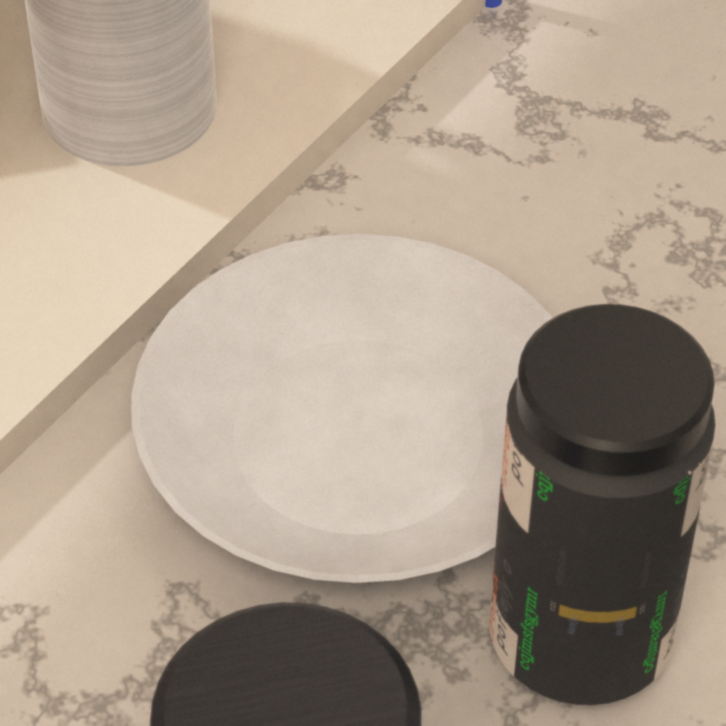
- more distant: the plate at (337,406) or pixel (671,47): pixel (671,47)
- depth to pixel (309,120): 88 cm
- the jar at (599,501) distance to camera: 63 cm
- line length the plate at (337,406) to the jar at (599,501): 19 cm
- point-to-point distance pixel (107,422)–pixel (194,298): 6 cm
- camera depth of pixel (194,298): 80 cm
